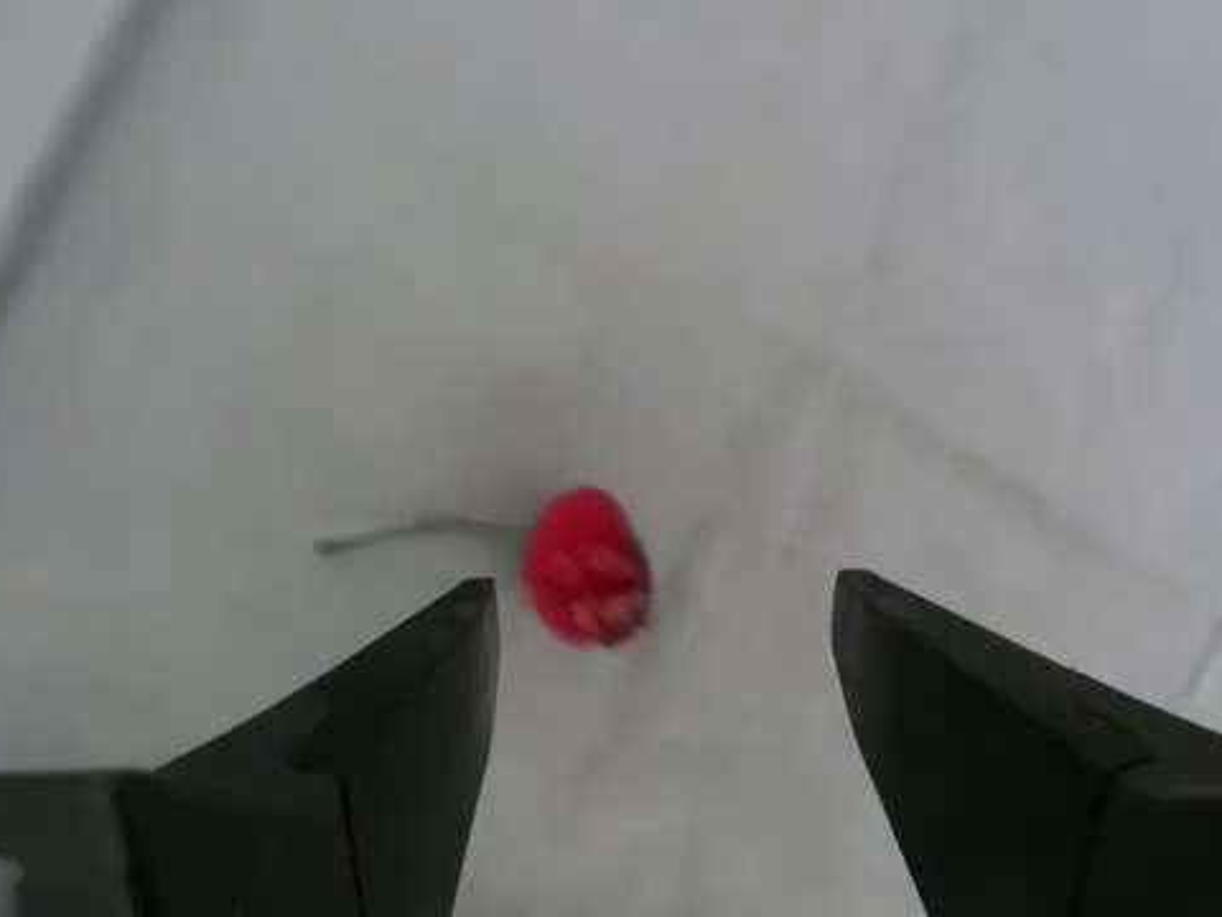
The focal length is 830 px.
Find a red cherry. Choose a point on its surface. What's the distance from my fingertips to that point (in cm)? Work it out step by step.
Where the fingertips would meet: at (662, 611), depth ≈ 11.0 cm
Red cherry: at (586, 571), depth ≈ 12.5 cm
Forward = object depth − fingertip depth = 12.5 − 11.0 = 1.5 cm
Right of the fingertips ≈ -1.0 cm
Down from the fingertips ≈ -0.3 cm
Distance = √(forward² + right² + down²) = √(1.5² + (-1.0)² + (-0.3)²) = 1.8 cm
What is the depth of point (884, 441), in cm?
14.4
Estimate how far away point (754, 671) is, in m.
0.142
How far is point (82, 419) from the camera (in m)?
0.118
